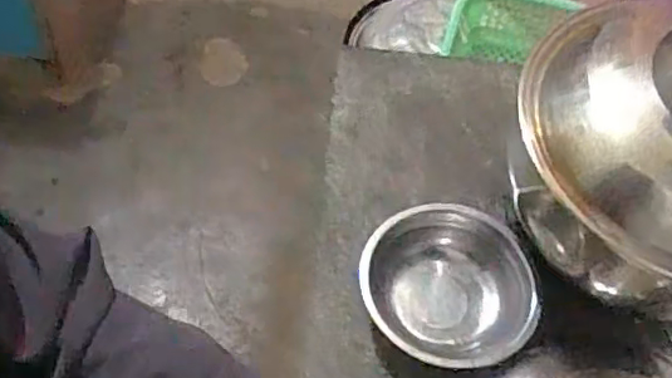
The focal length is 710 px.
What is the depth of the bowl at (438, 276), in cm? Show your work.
Edge pixels: (358, 286), (538, 286)
Real span ≈ 19.3 cm
Apparent span = 538 − 358 = 180 px
Distance = focal length × real span / apparent span = 710 × 19.3 / 180 = 76.1 cm
